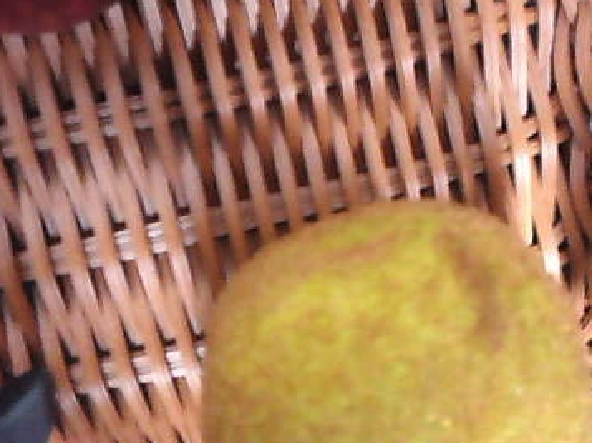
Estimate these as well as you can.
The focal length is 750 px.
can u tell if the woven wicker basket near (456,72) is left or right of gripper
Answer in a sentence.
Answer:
Compared with the jaws, the woven wicker basket is off to the right.
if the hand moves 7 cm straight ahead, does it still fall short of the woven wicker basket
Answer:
no
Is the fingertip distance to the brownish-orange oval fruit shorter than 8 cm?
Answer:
yes
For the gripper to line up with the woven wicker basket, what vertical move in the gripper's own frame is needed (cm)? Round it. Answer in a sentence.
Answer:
The gripper-frame vertical offset from the gripper line to the woven wicker basket comes out to 5 cm up.
